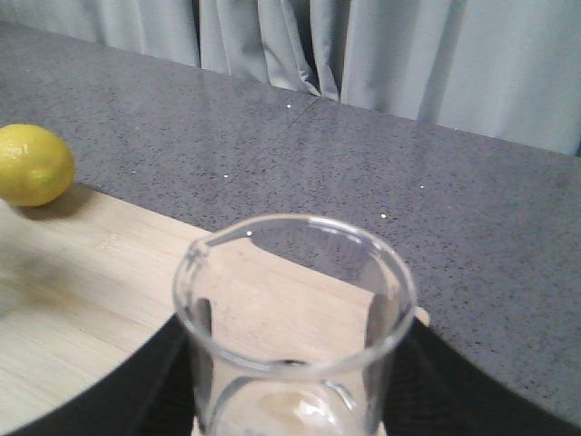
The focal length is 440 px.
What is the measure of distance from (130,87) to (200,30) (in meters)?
0.137

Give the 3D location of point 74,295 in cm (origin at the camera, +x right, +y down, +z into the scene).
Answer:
(-14.8, 5.9, 30.3)

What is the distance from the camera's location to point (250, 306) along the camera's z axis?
114 mm

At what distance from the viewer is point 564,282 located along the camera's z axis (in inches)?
14.06

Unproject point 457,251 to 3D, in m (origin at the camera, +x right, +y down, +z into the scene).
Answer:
(0.140, 0.036, 0.382)

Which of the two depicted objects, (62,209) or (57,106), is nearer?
(62,209)

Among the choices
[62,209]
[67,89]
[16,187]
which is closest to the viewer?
[16,187]

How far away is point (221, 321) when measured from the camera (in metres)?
0.113

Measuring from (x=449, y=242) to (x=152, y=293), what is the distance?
0.820 ft

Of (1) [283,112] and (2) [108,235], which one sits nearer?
(2) [108,235]

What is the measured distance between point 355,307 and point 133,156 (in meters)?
0.422

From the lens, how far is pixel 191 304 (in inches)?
4.04

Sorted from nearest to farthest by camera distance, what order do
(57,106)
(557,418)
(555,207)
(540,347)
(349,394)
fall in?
1. (557,418)
2. (349,394)
3. (540,347)
4. (555,207)
5. (57,106)

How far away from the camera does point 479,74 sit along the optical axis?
53.1cm

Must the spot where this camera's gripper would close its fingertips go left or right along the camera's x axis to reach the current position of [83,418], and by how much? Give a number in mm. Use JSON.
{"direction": "left", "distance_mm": 31}

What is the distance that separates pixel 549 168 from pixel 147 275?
435 mm

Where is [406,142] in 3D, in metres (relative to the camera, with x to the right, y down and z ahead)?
(0.134, -0.079, 0.530)

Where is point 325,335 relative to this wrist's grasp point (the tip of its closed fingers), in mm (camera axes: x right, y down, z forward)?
(8, 2, 1)

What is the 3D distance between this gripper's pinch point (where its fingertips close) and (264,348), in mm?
12

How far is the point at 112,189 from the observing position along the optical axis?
16.95 inches

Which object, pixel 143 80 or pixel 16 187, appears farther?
pixel 143 80

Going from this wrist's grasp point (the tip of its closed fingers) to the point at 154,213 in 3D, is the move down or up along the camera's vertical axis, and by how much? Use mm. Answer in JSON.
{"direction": "up", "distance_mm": 27}

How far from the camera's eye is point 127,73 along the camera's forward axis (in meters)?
0.657

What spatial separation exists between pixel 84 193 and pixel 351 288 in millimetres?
347

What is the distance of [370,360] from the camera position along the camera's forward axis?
0.083m

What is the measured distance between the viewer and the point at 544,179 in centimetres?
47.6

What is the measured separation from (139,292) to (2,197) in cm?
14.1
